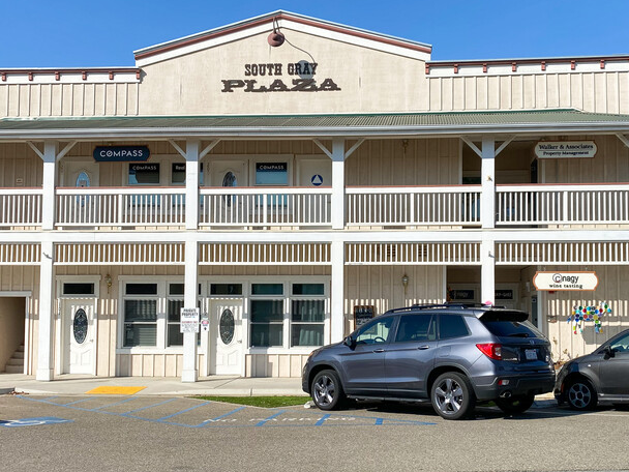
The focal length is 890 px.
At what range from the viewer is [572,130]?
18193 mm

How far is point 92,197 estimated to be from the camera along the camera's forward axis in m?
19.9

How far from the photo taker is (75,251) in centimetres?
2011

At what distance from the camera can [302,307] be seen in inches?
820

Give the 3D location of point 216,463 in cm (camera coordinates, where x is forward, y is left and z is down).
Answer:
(944, 104, 241)

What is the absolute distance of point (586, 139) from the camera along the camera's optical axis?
66.5ft

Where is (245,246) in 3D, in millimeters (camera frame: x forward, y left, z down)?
(20040, 1555, 245)

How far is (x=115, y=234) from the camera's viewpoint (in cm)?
1949

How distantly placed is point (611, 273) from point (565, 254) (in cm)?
210

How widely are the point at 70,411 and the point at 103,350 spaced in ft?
20.9

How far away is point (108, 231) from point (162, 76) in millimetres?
4394

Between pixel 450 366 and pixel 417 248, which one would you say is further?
pixel 417 248

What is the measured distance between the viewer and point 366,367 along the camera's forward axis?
13.6m

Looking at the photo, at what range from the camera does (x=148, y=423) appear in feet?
42.3

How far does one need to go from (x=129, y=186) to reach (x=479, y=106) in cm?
854

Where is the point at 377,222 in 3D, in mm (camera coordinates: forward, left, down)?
(19750, -1384, -311)

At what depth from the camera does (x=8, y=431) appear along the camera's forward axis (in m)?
12.1

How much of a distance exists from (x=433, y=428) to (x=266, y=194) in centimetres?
873

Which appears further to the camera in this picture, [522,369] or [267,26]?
[267,26]

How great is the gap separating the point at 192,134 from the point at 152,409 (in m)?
6.55

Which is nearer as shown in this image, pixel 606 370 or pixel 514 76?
pixel 606 370
